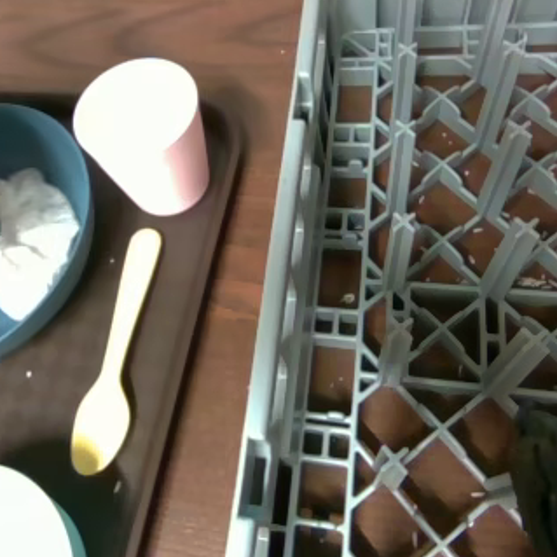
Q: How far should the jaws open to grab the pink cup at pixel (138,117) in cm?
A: ~7.0 centimeters
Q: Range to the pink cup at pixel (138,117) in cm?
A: ~35.4 centimeters
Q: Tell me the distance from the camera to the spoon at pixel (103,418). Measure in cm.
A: ~33.4 centimeters
